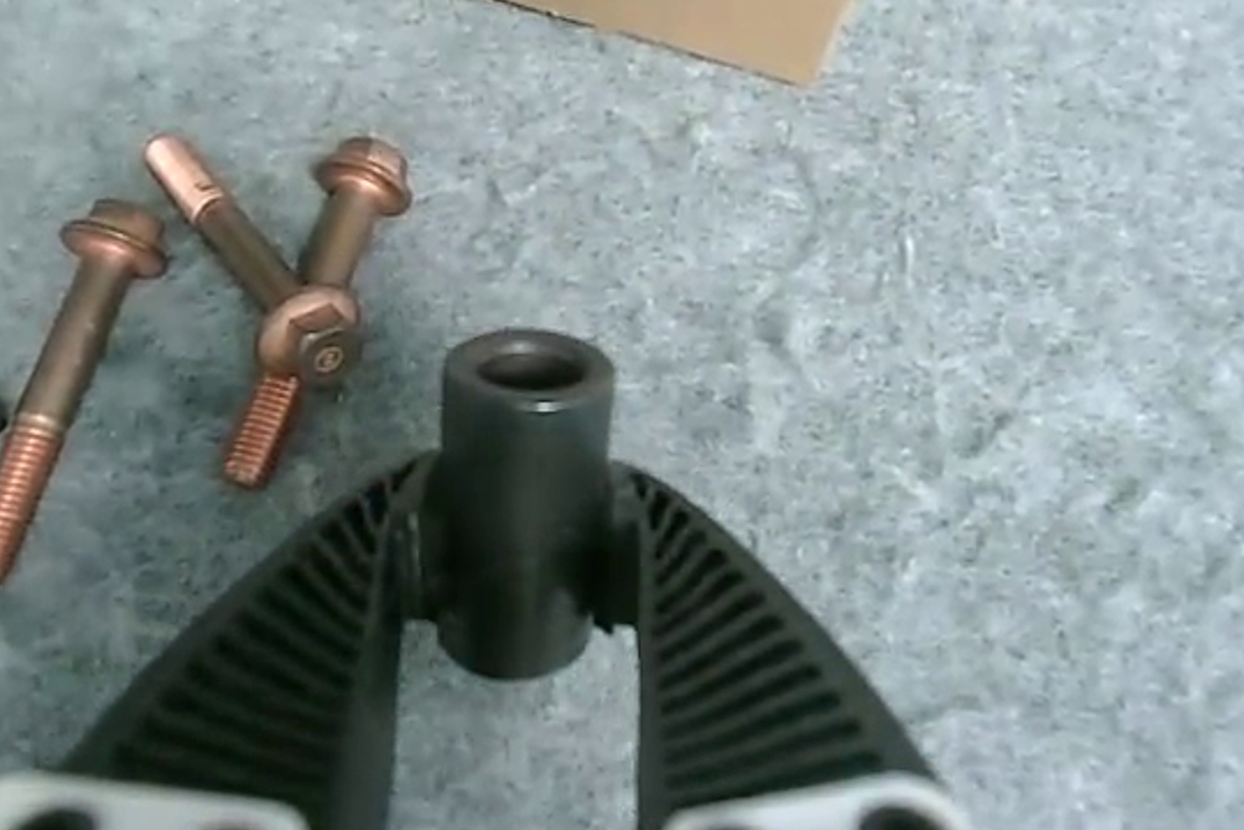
The object referred to as the black sleeve is roughly 4.1 centimetres long.
The width of the black sleeve is 2.2 centimetres.
In this image, the depth of the black sleeve is roughly 11.1 centimetres.
